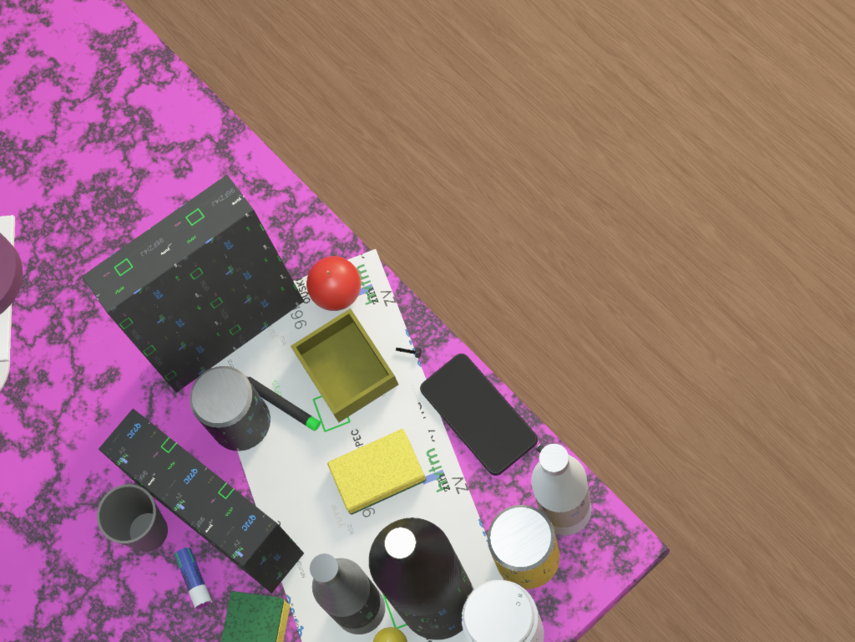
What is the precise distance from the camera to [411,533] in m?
1.748

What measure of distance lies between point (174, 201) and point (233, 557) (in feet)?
1.752

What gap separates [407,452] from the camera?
207.5 centimetres

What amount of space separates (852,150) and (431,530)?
5.187 ft

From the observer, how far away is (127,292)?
6.225ft

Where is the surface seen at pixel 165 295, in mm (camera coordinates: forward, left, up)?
(1944, 287, 28)

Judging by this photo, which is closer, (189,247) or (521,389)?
(189,247)

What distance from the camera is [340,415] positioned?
6.913 feet

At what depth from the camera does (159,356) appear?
2055 mm

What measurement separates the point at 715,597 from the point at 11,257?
4.638 ft

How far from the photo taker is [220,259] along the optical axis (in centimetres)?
195.7

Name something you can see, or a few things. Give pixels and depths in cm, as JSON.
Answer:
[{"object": "can", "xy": [523, 546], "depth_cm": 193.4}, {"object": "battery", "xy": [193, 578], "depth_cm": 206.2}]

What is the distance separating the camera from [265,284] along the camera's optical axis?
2077 millimetres

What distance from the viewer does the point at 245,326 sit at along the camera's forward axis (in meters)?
2.134

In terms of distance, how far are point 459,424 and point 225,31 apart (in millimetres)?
1479

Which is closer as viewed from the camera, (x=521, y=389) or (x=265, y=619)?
(x=265, y=619)

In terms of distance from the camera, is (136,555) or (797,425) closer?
(136,555)

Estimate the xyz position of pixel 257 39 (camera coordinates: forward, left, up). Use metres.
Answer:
(3.332, 0.319, 0.528)
